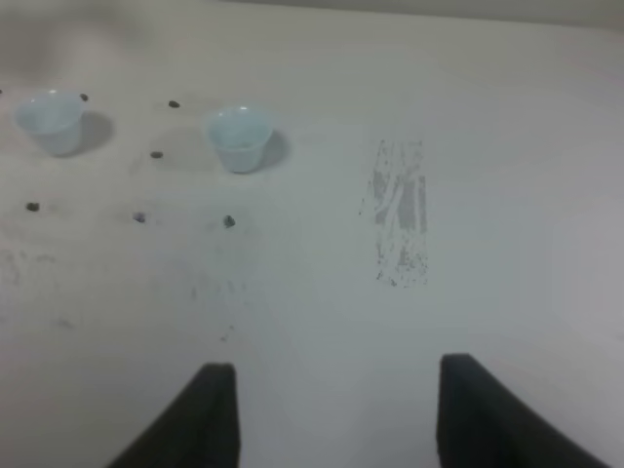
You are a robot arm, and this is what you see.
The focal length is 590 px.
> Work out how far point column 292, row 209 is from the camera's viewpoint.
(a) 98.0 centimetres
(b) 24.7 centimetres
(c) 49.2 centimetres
c
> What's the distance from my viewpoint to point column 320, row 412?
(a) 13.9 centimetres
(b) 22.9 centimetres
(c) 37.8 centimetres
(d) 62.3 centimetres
c
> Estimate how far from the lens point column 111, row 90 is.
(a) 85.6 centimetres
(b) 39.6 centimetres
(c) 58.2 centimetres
c
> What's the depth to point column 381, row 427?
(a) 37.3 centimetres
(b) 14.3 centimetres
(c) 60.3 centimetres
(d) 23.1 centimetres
a
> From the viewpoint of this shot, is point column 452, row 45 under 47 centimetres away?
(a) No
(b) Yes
a
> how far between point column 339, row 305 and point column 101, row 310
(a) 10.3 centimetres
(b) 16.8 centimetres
b
